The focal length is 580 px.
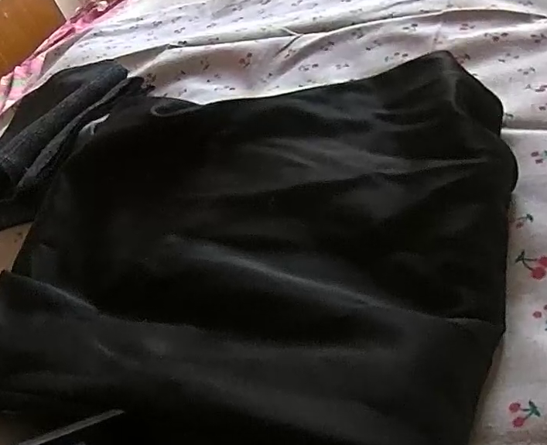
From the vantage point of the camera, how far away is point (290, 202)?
26.9 cm

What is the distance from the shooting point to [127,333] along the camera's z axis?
22.6cm

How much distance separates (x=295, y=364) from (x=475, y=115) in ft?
0.55

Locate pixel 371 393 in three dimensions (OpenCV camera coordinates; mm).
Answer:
(32, 54, 176)

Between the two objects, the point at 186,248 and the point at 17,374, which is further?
the point at 186,248

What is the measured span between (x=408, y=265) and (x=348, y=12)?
1.226 ft

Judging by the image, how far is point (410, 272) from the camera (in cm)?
23.2

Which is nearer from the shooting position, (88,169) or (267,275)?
(267,275)

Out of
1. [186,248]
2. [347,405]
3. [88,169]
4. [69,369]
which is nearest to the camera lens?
[347,405]

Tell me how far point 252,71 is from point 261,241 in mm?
302

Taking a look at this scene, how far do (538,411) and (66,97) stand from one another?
1.664 ft

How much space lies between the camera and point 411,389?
0.18 m

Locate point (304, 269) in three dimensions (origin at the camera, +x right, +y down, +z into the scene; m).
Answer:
(0.013, 0.020, 0.245)

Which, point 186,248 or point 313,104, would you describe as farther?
point 313,104

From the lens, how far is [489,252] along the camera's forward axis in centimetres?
23.3

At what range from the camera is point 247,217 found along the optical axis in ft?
0.89

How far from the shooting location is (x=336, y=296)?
0.22 metres

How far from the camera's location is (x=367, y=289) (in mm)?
233

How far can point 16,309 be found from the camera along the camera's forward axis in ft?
0.83

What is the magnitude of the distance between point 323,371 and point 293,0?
0.56 metres

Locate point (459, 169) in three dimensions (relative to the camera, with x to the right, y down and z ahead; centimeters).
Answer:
(8.4, -2.6, 25.2)

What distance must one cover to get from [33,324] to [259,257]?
0.11 metres

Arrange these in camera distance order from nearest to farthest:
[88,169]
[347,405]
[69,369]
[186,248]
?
[347,405] → [69,369] → [186,248] → [88,169]
